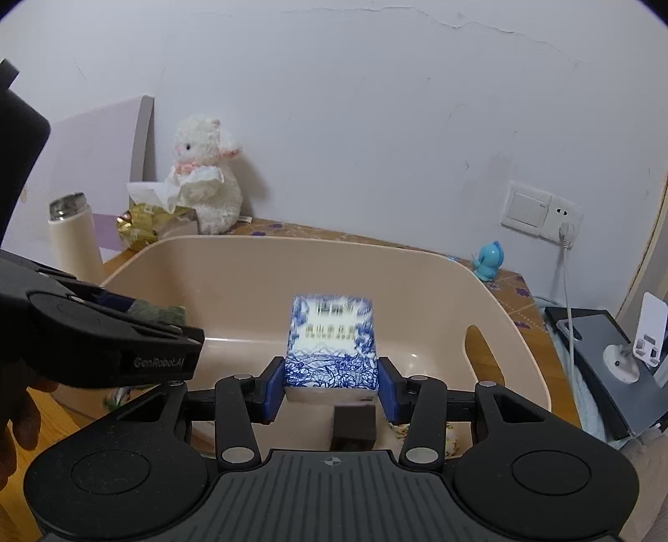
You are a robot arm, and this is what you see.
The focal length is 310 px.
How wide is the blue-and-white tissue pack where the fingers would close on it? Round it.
4 cm.
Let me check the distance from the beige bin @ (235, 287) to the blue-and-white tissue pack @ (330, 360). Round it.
19 cm.
